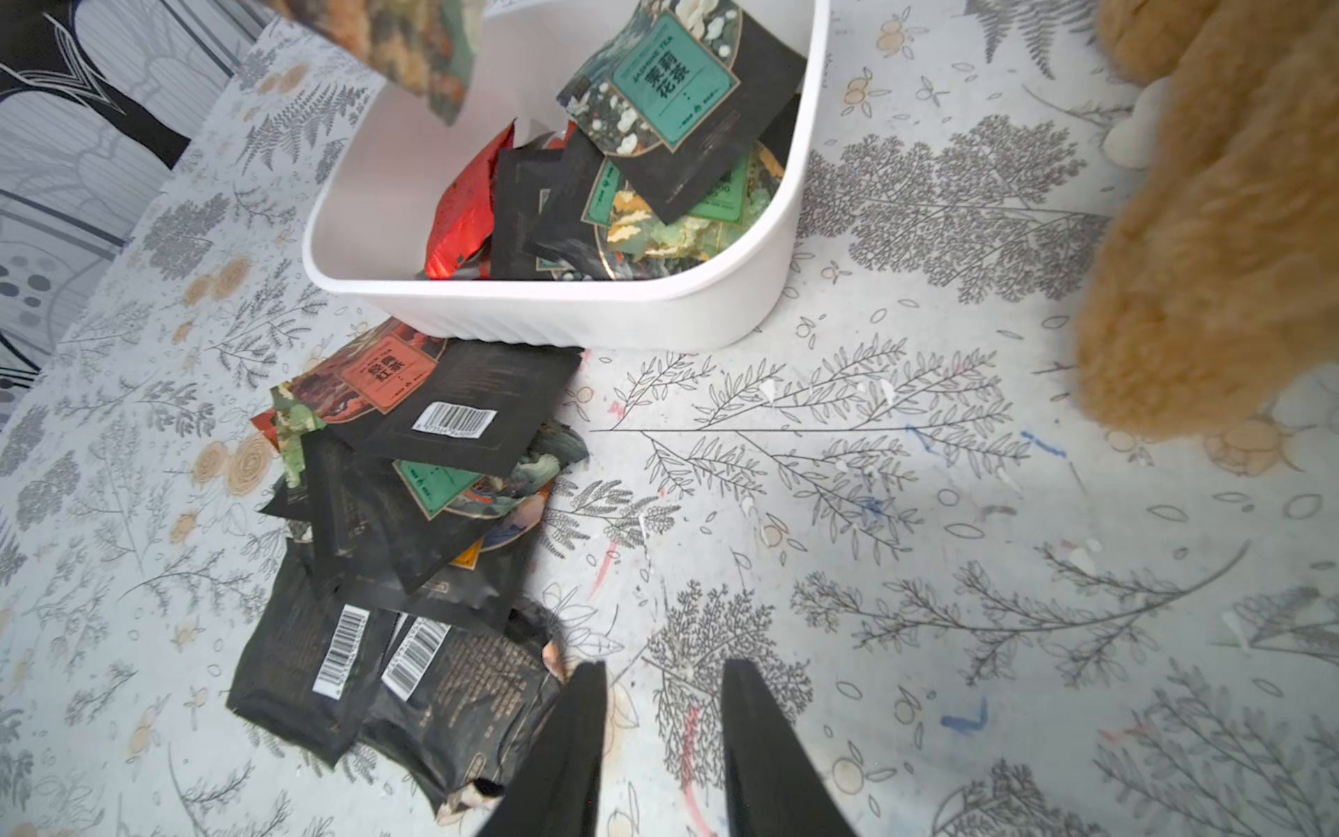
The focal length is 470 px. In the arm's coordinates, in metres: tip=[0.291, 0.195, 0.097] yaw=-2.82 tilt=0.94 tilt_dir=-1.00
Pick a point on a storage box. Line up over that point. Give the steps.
Storage box: pixel (579, 319)
Going straight down, the gripper lands at: (740, 672)
Offset right in the picture ≈ -0.049 m
Offset up in the picture ≈ 0.121 m
Picture right, in the arm's axes = (cos(yaw), sin(yaw)) = (cos(-2.82), sin(-2.82)) = (-0.949, -0.316)
Picture up, in the arm's axes = (-sin(yaw), cos(yaw)) = (0.316, -0.949)
Move = offset right × picture right + offset up × picture up = -0.049 × (-0.949, -0.316) + 0.121 × (0.316, -0.949) = (0.085, -0.099) m
New position = tip + move = (0.291, 0.195) + (0.085, -0.099) = (0.376, 0.096) m
Length of the move = √(0.085² + (-0.099)²) = 0.130 m
Lined up already (within 0.02 m)? 0.130 ≥ 0.02, so no
